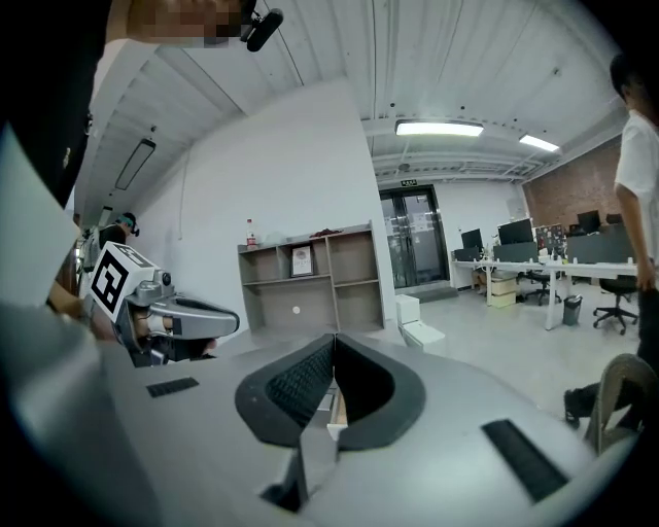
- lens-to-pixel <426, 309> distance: 2.7 m
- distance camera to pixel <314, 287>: 1.0 m
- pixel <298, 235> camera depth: 1.0 m
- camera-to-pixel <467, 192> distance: 3.2 m
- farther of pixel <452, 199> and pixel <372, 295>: pixel <452, 199>
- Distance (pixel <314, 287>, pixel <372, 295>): 0.4 m
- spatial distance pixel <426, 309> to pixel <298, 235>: 2.9 m
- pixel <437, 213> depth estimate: 3.4 m
